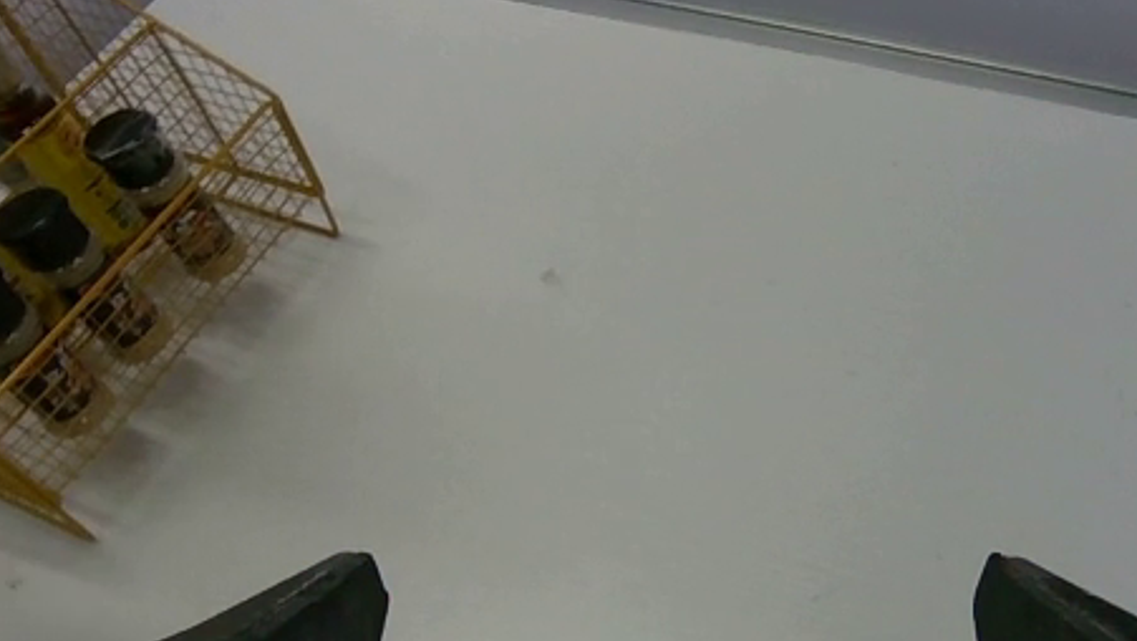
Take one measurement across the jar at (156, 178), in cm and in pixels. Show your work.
Real span: about 11.2 cm
Edge pixels: (105, 117), (232, 268)
Apparent span = sqrt((232 - 105)^2 + (268 - 117)^2) = 197 px
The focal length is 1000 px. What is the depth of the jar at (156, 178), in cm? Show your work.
Depth = focal length * real span / apparent span = 1000 * 11.2 / 197 = 56.9 cm
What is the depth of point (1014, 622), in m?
0.131
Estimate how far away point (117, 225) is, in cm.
62.0
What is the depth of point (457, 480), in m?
0.562
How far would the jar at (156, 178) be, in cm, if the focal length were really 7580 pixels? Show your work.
Depth = focal length * real span / apparent span = 7580 * 11.2 / 197 = 430.9 cm
